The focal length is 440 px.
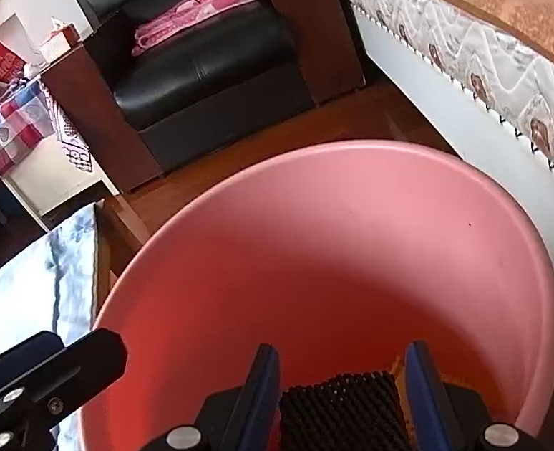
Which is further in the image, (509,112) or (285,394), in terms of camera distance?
(509,112)

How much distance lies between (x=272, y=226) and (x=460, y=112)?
1.891 ft

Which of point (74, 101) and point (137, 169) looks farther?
point (137, 169)

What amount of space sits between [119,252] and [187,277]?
0.13 metres

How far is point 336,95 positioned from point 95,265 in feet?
3.73

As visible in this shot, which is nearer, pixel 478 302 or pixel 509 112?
pixel 478 302

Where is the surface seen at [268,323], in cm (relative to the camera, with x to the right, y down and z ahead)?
(-0.7, 6.7, 29.9)

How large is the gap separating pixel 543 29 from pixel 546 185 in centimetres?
22.4

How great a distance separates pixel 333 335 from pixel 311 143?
96.5 cm

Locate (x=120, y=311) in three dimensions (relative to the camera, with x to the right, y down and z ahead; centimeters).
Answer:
(-9.0, 4.7, 23.6)

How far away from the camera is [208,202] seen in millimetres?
262

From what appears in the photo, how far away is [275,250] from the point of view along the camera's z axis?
282 millimetres

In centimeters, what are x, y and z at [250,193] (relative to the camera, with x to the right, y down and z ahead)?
(-1.6, -1.9, 26.3)

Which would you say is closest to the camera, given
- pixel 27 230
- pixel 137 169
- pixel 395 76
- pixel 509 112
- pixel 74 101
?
pixel 509 112

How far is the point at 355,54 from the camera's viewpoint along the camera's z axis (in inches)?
49.03

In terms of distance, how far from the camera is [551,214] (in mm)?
501

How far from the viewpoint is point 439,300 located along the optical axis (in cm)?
26.9

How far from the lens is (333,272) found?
0.29 m

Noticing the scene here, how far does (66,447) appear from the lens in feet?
0.69

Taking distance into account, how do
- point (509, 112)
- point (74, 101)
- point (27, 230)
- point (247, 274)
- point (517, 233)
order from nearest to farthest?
point (517, 233)
point (247, 274)
point (509, 112)
point (74, 101)
point (27, 230)

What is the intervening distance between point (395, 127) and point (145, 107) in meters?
0.73

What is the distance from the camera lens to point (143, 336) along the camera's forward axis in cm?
24.3

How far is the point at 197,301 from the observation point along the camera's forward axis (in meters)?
0.27
